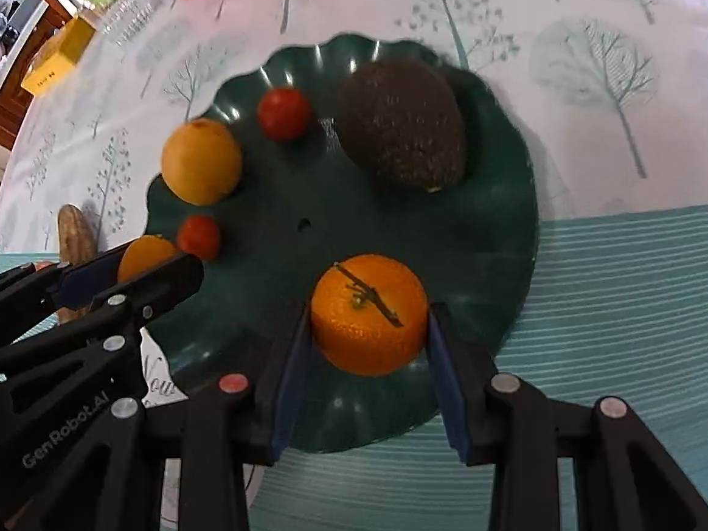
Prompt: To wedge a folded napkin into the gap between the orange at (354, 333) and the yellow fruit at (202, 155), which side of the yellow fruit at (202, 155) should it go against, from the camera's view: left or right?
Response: right

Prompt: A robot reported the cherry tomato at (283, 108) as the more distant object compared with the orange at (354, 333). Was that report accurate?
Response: yes

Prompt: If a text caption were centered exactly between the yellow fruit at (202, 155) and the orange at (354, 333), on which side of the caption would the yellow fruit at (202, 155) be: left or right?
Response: left

